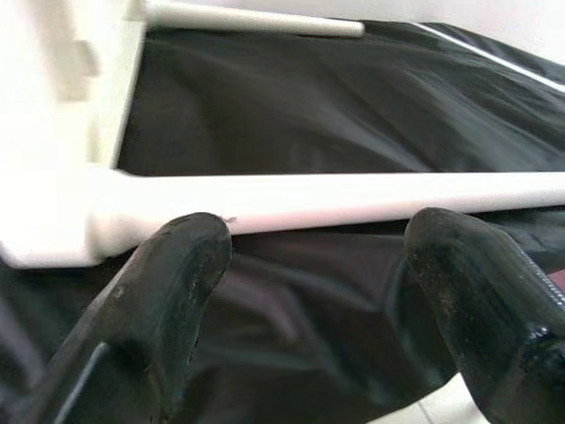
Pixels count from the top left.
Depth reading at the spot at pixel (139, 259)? 6.9 cm
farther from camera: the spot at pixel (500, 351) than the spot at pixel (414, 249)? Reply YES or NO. NO
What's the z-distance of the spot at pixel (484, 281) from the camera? 6.6 cm
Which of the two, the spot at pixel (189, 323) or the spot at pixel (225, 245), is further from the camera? the spot at pixel (225, 245)
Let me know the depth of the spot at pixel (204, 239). 8.2 cm
